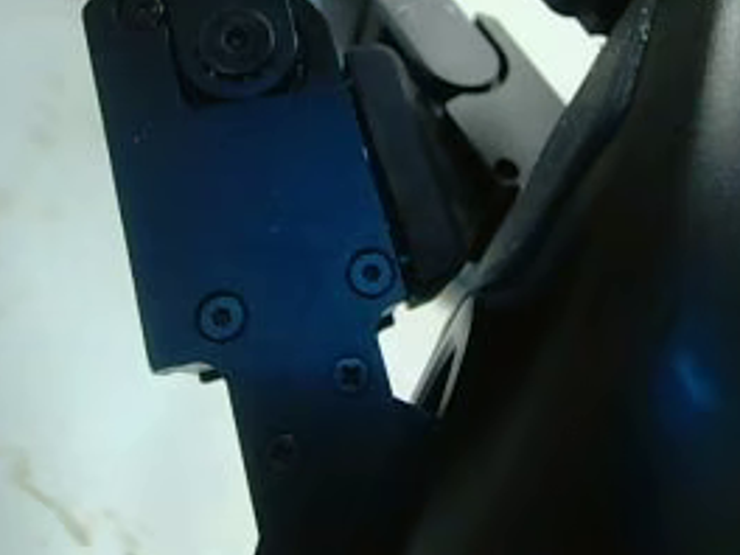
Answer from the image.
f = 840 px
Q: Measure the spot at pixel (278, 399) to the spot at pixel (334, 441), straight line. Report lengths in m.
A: Looks like 0.006 meters.
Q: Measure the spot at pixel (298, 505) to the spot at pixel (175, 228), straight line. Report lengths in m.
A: Looks like 0.026 meters.
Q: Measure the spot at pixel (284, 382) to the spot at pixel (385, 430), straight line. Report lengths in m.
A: Looks like 0.010 meters.
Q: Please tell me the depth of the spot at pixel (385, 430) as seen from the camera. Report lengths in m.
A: Roughly 0.076 meters from the viewpoint.
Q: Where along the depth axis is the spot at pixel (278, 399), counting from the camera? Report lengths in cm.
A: That's 7.6 centimeters.
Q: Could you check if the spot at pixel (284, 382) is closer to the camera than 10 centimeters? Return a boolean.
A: True
